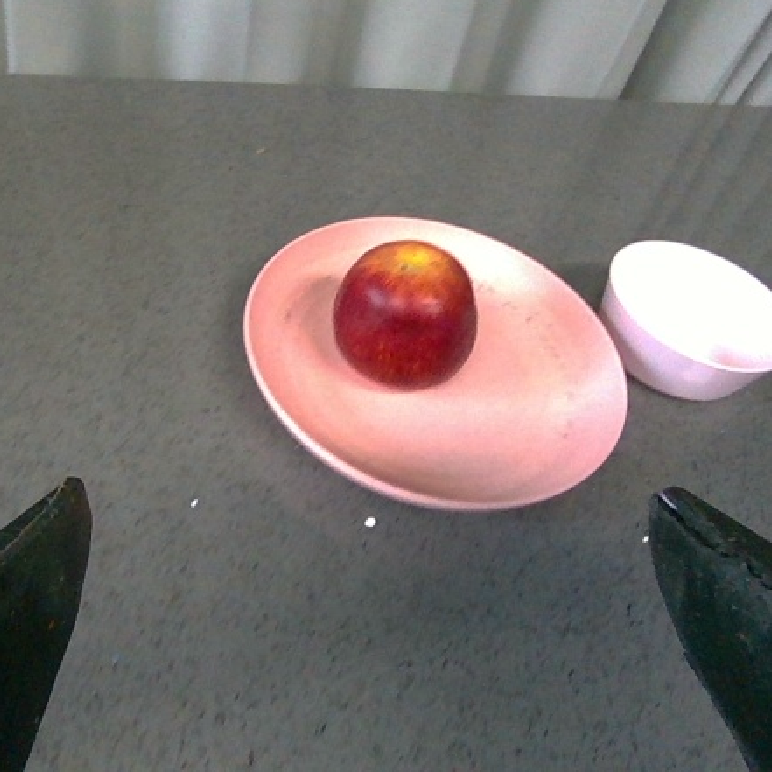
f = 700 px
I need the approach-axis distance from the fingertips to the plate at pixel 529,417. roughly 24.8 centimeters
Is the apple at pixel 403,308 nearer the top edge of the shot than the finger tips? yes
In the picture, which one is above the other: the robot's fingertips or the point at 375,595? the robot's fingertips
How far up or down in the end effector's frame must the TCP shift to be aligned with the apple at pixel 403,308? down by 8.4 centimeters
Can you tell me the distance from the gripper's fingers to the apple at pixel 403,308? roughly 26.0 centimeters
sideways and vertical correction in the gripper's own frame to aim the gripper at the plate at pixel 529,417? right by 12.1 centimeters and down by 15.5 centimeters
